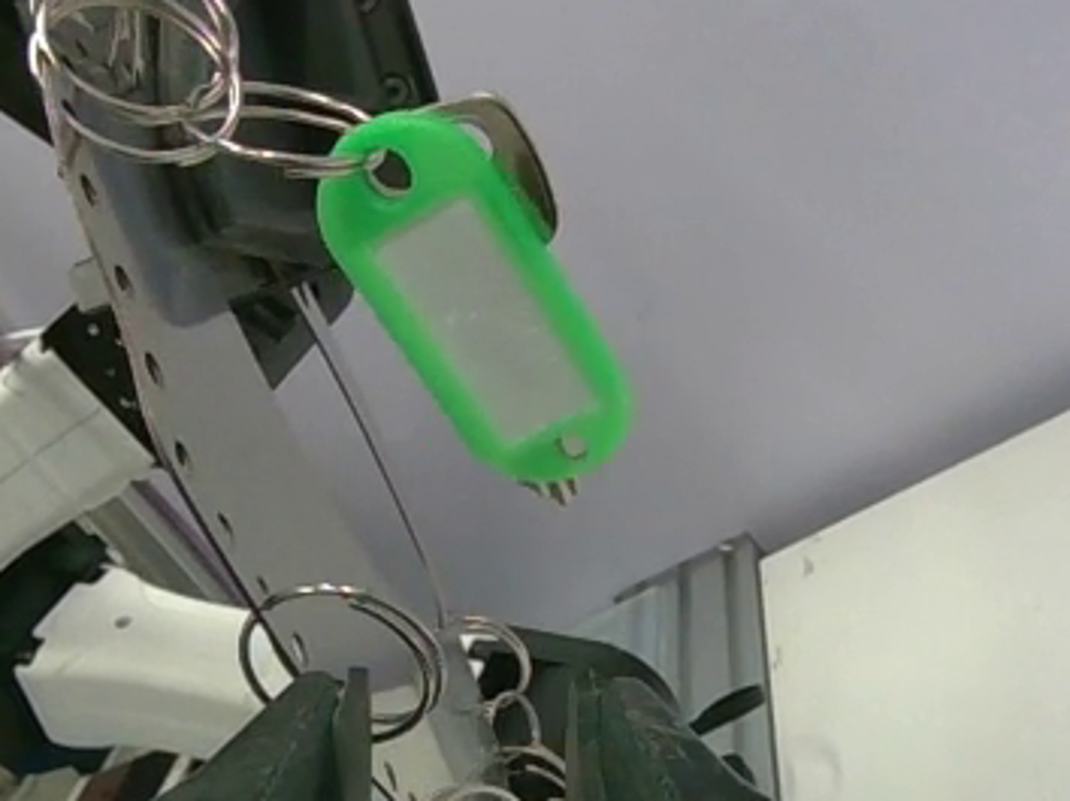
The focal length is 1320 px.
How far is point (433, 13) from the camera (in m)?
0.623
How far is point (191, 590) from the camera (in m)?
0.810
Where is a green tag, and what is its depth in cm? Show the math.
Position in the image: (436, 240)
Edge pixels: (359, 128), (598, 467)
Apparent size = sqrt((598 - 359)^2 + (467 - 128)^2) = 415 px
Real size ≈ 4.6 cm
Depth = focal length * real size / apparent size = 1320 * 4.6 / 415 = 14.6 cm
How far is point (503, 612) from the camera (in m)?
0.806
